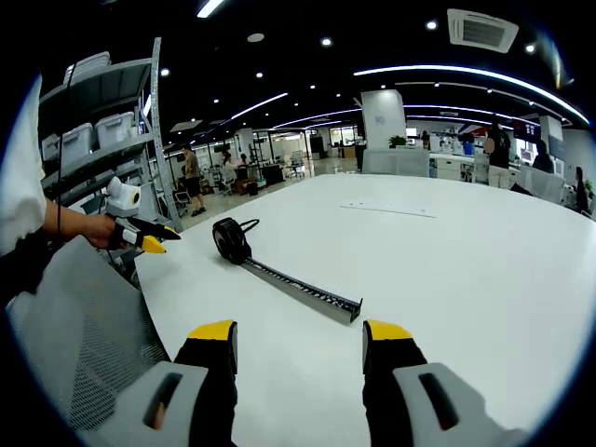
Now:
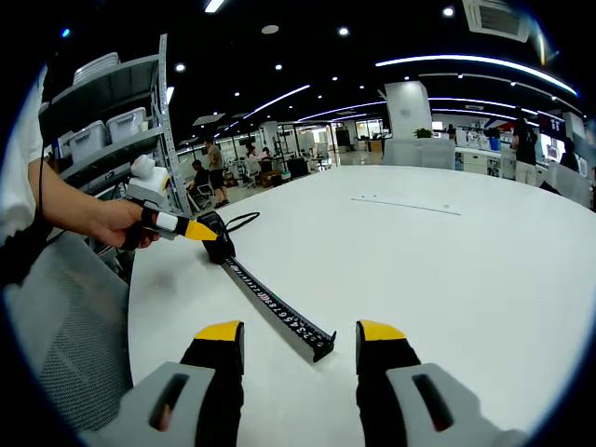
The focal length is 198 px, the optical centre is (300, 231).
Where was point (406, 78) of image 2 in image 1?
[382, 87]
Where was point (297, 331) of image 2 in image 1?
[335, 305]
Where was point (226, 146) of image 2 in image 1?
[201, 153]
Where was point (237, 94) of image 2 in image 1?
[216, 101]
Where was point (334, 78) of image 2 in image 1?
[312, 87]
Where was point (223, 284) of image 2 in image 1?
[248, 281]
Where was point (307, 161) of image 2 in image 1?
[282, 168]
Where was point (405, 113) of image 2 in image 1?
[380, 120]
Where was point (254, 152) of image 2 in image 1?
[230, 159]
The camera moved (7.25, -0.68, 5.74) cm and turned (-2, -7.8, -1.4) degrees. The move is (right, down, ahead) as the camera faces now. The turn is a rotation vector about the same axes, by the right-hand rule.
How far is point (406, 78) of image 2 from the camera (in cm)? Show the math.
In image 1: (382, 87)
Lens distortion: too large to triangulate
Depth ≈ 341.2 cm
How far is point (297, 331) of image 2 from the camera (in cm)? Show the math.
In image 1: (335, 305)
Lens distortion: too large to triangulate
Depth ≈ 16.0 cm
